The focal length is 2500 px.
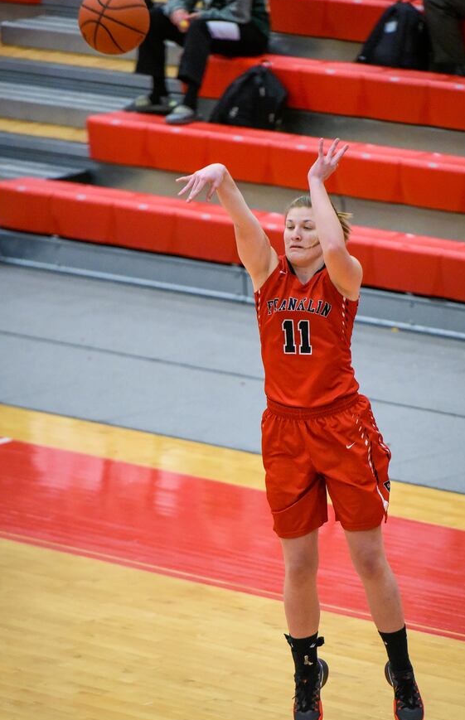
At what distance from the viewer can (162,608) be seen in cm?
900

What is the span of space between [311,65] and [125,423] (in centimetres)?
623

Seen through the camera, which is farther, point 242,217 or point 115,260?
point 115,260

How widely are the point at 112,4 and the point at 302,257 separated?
8191mm

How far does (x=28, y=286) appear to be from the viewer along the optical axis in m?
16.9

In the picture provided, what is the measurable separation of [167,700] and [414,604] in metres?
1.69

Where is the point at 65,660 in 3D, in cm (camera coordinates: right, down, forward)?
(-55, 99, 822)

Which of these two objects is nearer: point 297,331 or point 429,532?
point 297,331

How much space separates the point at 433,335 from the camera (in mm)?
15069

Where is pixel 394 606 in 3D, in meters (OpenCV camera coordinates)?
(0.45, 0.69, 6.93)

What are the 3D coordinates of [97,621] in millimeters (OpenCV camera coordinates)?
(-476, 923, 8793)

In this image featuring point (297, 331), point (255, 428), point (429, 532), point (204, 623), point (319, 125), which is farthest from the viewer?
point (319, 125)

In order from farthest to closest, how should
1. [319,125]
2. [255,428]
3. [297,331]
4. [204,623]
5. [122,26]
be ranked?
[319,125], [122,26], [255,428], [204,623], [297,331]

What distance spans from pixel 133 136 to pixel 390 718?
36.3 ft

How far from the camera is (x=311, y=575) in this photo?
696 centimetres

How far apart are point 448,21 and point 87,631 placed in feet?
30.1

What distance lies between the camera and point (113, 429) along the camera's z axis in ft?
41.0

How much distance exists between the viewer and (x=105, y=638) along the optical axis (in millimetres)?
8532

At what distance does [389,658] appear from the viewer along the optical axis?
707cm

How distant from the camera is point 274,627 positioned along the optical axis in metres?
8.73

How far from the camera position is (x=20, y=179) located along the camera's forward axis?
18576mm

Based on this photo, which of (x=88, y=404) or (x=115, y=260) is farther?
(x=115, y=260)

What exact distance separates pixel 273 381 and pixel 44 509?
13.3 feet
